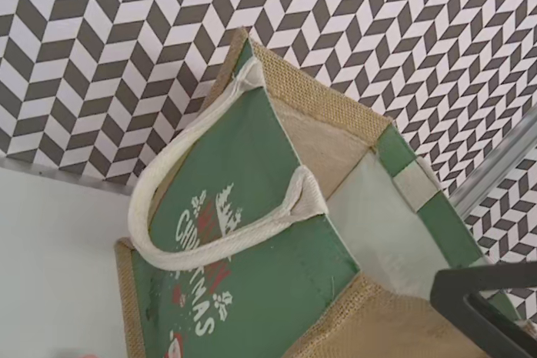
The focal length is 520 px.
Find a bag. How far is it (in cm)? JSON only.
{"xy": [295, 228], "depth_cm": 29.5}
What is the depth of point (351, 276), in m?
0.261
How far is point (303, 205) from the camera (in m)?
0.285
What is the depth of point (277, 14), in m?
0.517
